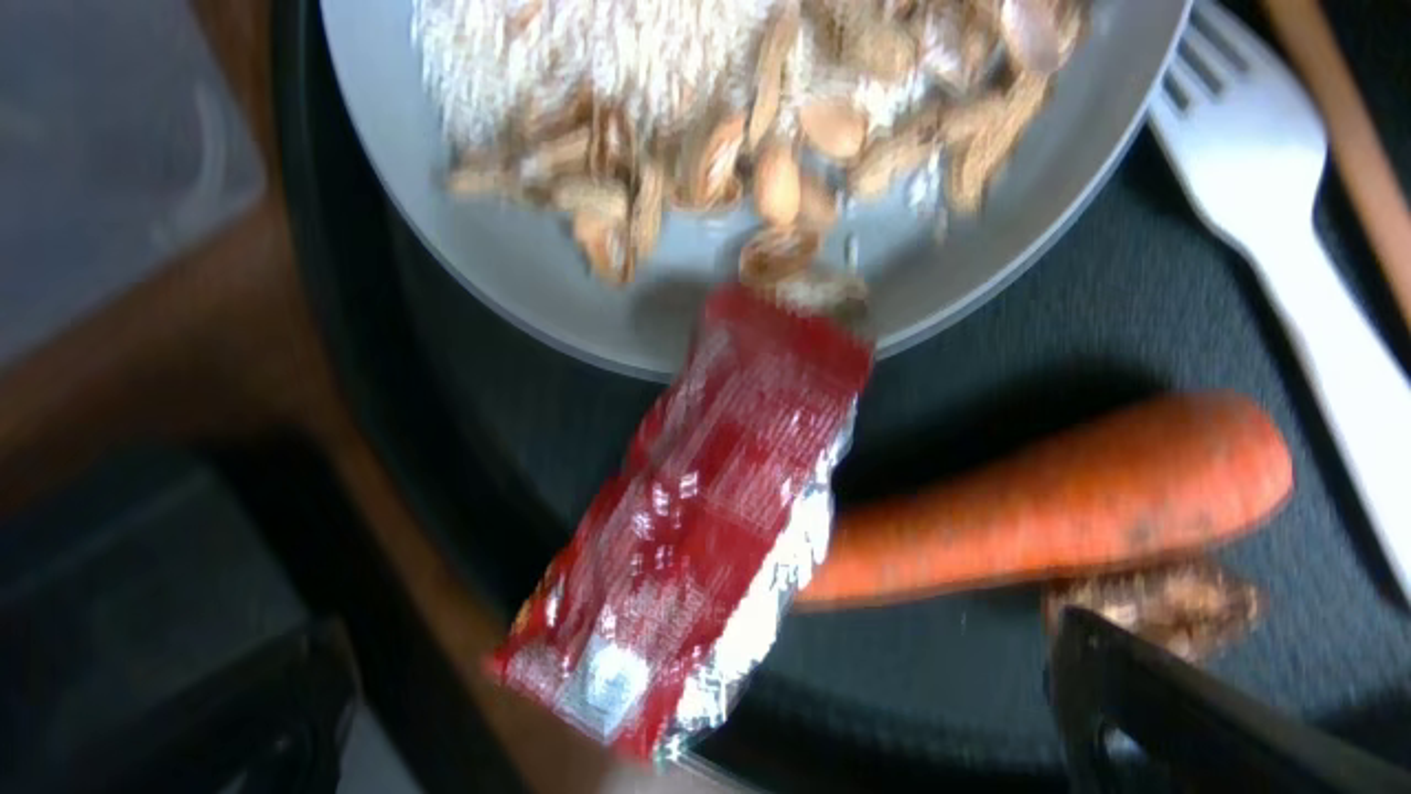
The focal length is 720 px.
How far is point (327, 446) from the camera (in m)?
0.214
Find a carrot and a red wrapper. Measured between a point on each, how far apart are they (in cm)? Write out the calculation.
Carrot: at (1154, 484), depth ≈ 14.8 cm
Red wrapper: at (733, 499), depth ≈ 14.4 cm
Gap in the image plane ≈ 8.8 cm
Depth gap = 14.8 − 14.4 = 0.4 cm
Total distance = √(gap in the image plane² + depth gap²) = √(8.8² + 0.4²) = 8.8 cm
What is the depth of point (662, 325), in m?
0.186
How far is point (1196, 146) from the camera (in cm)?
15.1
